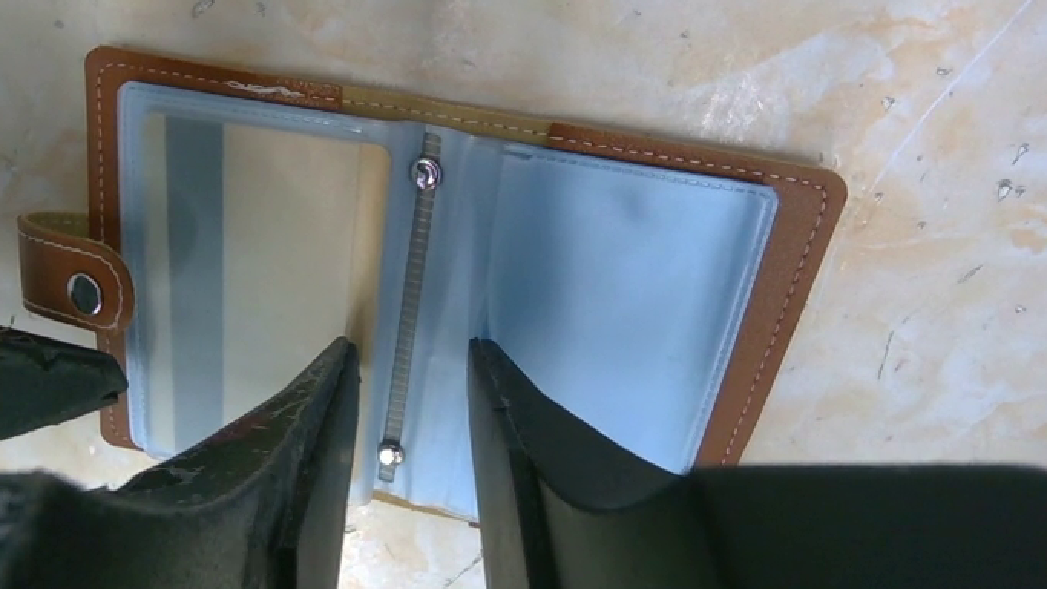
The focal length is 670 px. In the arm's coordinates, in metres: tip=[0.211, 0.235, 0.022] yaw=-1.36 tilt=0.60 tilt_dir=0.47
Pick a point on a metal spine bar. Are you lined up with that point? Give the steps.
Metal spine bar: pixel (408, 301)
Going straight down, the gripper lands at: (421, 337)
Error right in the picture ≈ -0.003 m
Error up in the picture ≈ 0.009 m
Picture right, in the arm's axes = (cos(yaw), sin(yaw)) = (cos(-1.36), sin(-1.36)) = (0.209, -0.978)
Picture up, in the arm's axes = (-sin(yaw), cos(yaw)) = (0.978, 0.209)
Move = error right · picture right + error up · picture up = -0.003 · (0.209, -0.978) + 0.009 · (0.978, 0.209) = (0.008, 0.005) m
New position = tip + move = (0.211, 0.235) + (0.008, 0.005) = (0.219, 0.240) m
Distance to move = √(0.008² + 0.005²) = 0.009 m
Lined up (within 0.02 m)? 0.009 < 0.02, so yes
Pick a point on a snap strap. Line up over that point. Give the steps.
Snap strap: pixel (75, 289)
Going straight down, the gripper lands at: (421, 337)
Error right in the picture ≈ -0.076 m
Error up in the picture ≈ 0.013 m
Picture right, in the arm's axes = (cos(yaw), sin(yaw)) = (cos(-1.36), sin(-1.36)) = (0.209, -0.978)
Picture up, in the arm's axes = (-sin(yaw), cos(yaw)) = (0.978, 0.209)
Move = error right · picture right + error up · picture up = -0.076 · (0.209, -0.978) + 0.013 · (0.978, 0.209) = (-0.003, 0.077) m
New position = tip + move = (0.211, 0.235) + (-0.003, 0.077) = (0.208, 0.312) m
Distance to move = √((-0.003)² + 0.077²) = 0.077 m
Lined up to begin with (within 0.02 m)? 0.077 ≥ 0.02, so no
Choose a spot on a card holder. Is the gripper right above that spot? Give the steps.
Card holder: pixel (626, 286)
Going straight down, the gripper lands at: (421, 337)
Error right in the picture ≈ 0.045 m
Error up in the picture ≈ 0.016 m
Picture right, in the arm's axes = (cos(yaw), sin(yaw)) = (cos(-1.36), sin(-1.36)) = (0.209, -0.978)
Picture up, in the arm's axes = (-sin(yaw), cos(yaw)) = (0.978, 0.209)
Move = error right · picture right + error up · picture up = 0.045 · (0.209, -0.978) + 0.016 · (0.978, 0.209) = (0.025, -0.041) m
New position = tip + move = (0.211, 0.235) + (0.025, -0.041) = (0.236, 0.194) m
Distance to move = √(0.025² + (-0.041)²) = 0.048 m
Lined up (within 0.02 m)? 0.048 ≥ 0.02, so no
